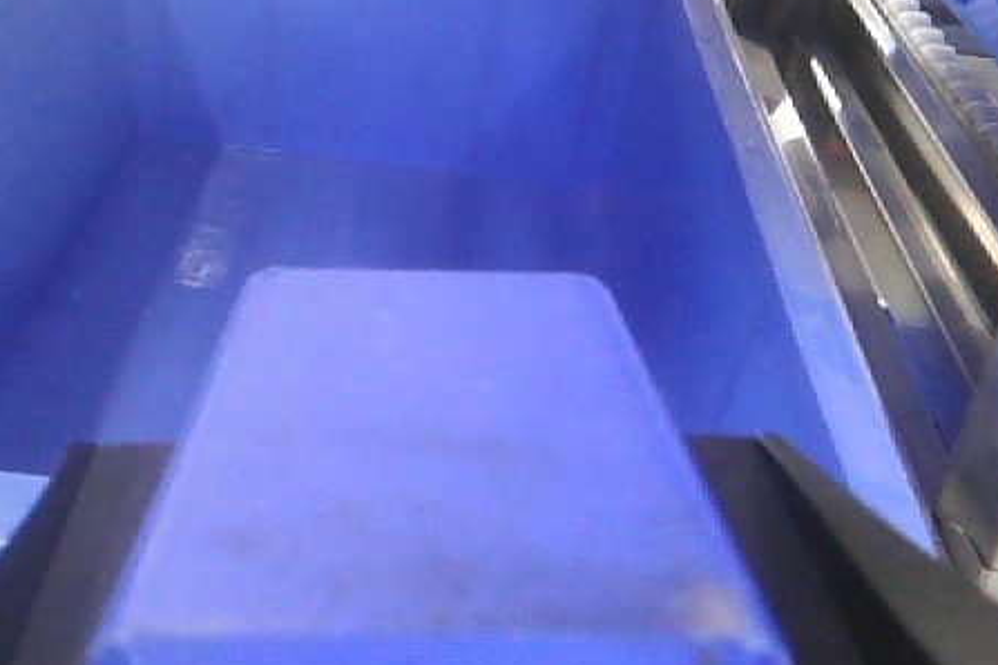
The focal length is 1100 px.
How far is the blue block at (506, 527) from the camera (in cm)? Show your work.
Physical size: about 3.8 cm
Endpoints: (146, 527), (722, 527)
Size in the image = 722 - 146 = 576 px
Distance from the camera = focal length * physical size / size in the image = 1100 * 3.8 / 576 = 7.3 cm
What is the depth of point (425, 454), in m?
0.08
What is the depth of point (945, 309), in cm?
66.7
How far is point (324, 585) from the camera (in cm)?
6.7
